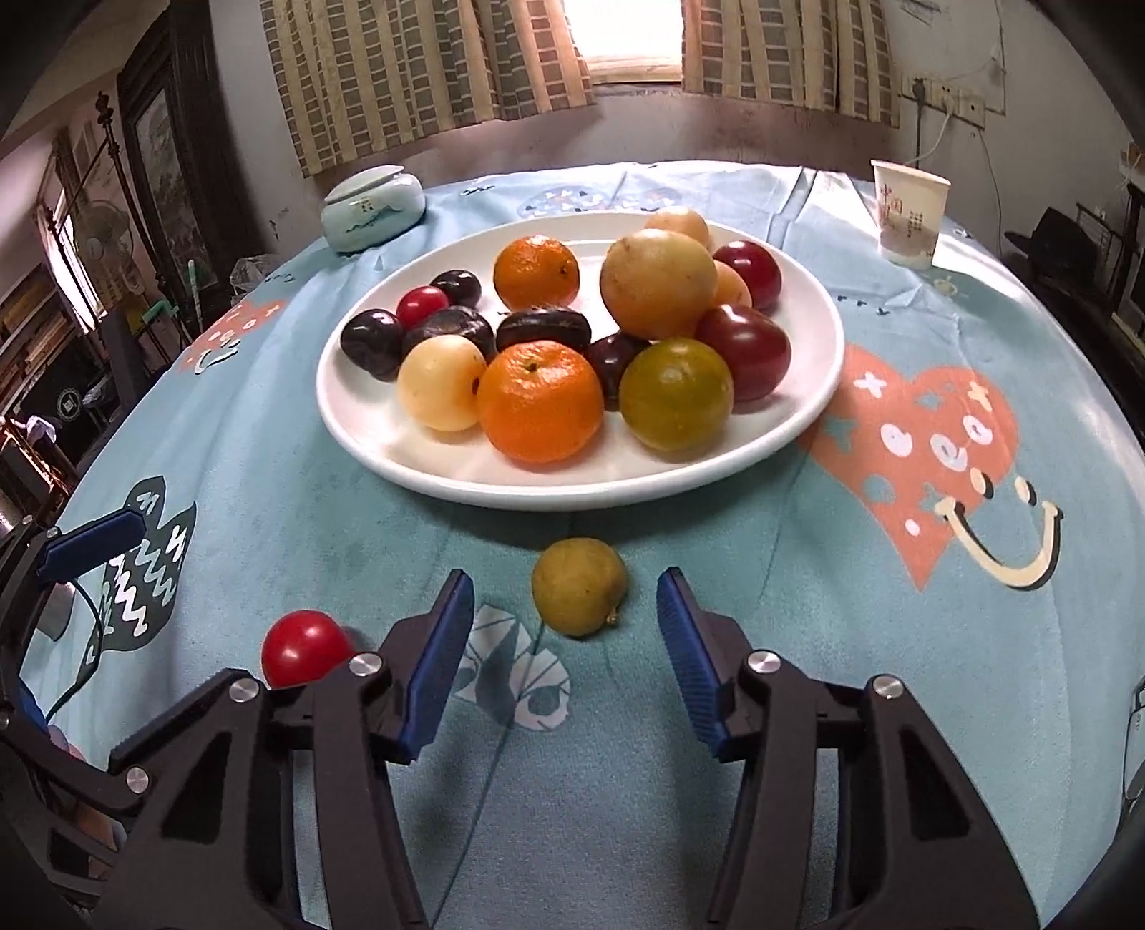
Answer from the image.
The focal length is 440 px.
**Question:** I'm curious how wide the orange at pixel [538, 395] is.
**Answer:** 0.043 meters

**Question:** Distance between the red fruit at pixel [753, 343] and the white plate at pixel [359, 408] please
**Answer:** 0.167 meters

**Question:** Please compare the orange at pixel [538, 395] and the white plate and say which is nearer to the camera.
**Answer:** The orange

